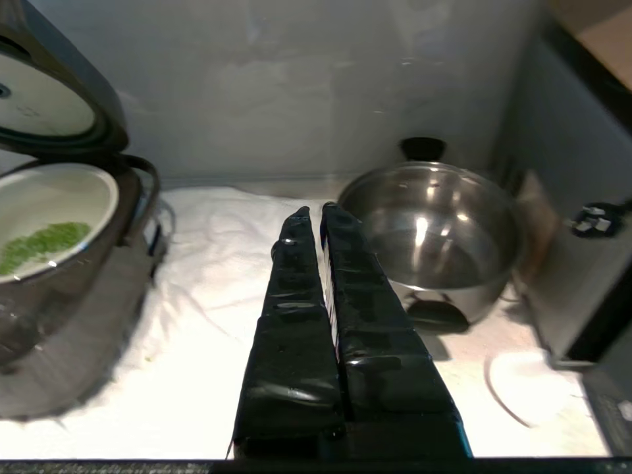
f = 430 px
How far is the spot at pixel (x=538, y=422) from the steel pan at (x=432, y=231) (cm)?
I'd say 28.9 centimetres.
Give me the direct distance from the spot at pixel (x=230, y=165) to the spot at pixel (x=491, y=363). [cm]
It comes to 52.3 centimetres.
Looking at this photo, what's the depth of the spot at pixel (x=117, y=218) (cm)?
Approximately 50.8 centimetres.
